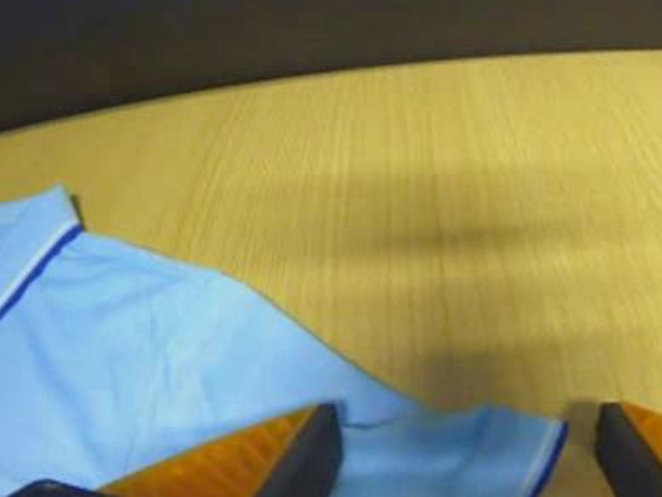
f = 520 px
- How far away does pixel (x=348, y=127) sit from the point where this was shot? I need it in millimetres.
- 281 mm
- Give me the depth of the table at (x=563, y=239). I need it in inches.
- 7.5 in
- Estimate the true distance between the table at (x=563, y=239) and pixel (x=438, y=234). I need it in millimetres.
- 52 mm
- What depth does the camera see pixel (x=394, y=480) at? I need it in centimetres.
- 14.1 cm
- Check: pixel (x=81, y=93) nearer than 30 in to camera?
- yes
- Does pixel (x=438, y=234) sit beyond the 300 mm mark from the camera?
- no
